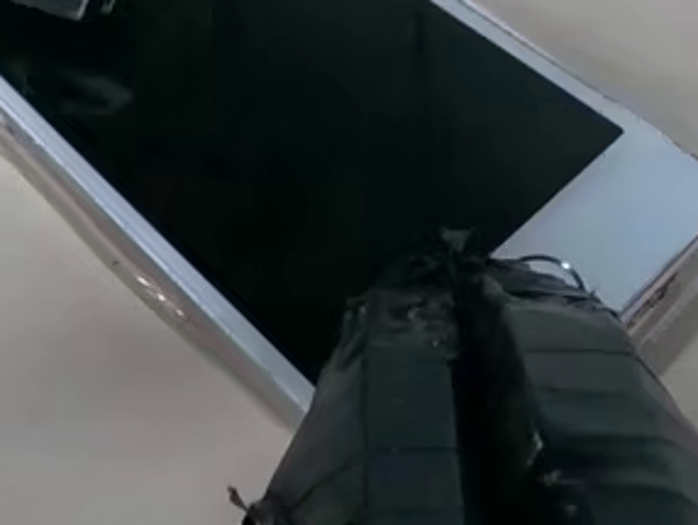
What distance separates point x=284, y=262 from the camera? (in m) Around 0.109 m.
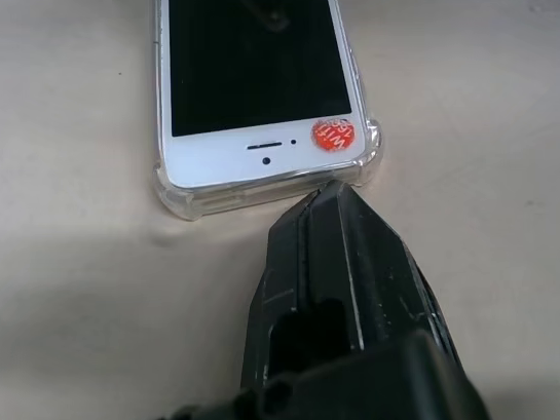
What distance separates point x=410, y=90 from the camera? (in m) Around 0.122 m.
